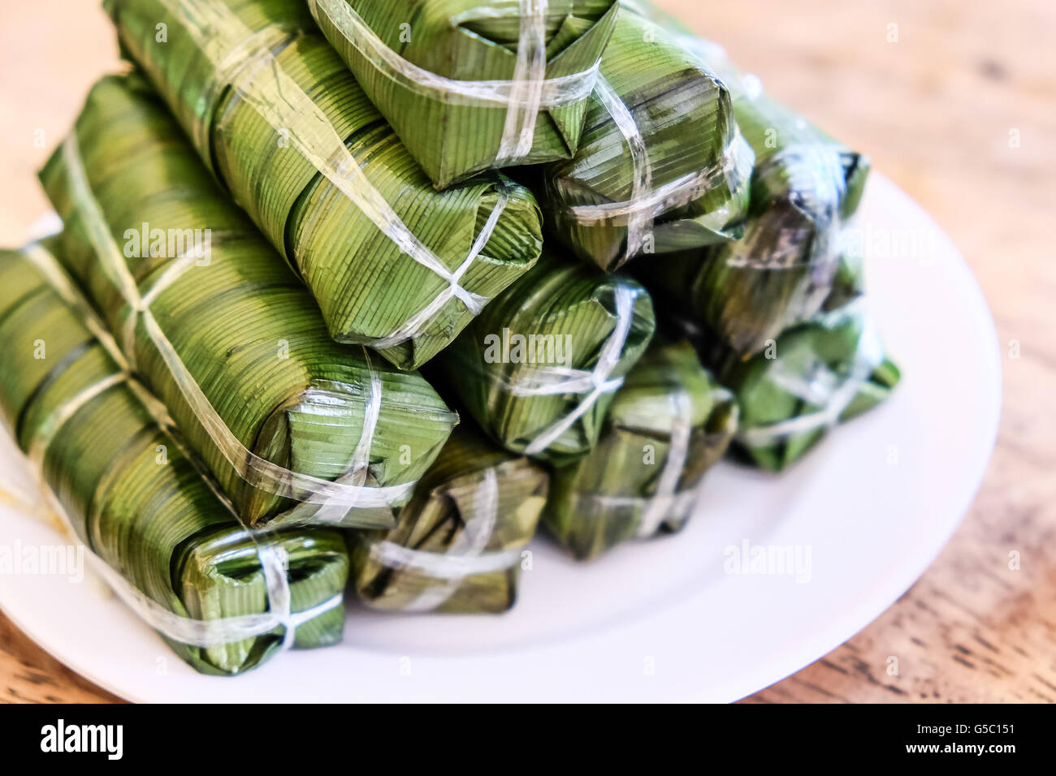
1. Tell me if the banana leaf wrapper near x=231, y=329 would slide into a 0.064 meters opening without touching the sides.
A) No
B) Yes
B) Yes
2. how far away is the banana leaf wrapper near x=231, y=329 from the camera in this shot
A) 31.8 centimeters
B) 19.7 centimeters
A) 31.8 centimeters
